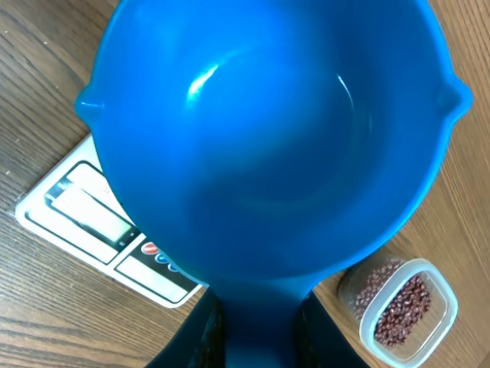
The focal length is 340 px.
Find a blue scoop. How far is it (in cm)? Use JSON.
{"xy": [271, 108], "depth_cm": 11.2}
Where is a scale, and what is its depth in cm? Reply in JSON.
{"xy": [70, 210], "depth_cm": 23.0}
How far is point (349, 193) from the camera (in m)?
0.105
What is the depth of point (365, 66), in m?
0.099
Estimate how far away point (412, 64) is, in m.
0.085
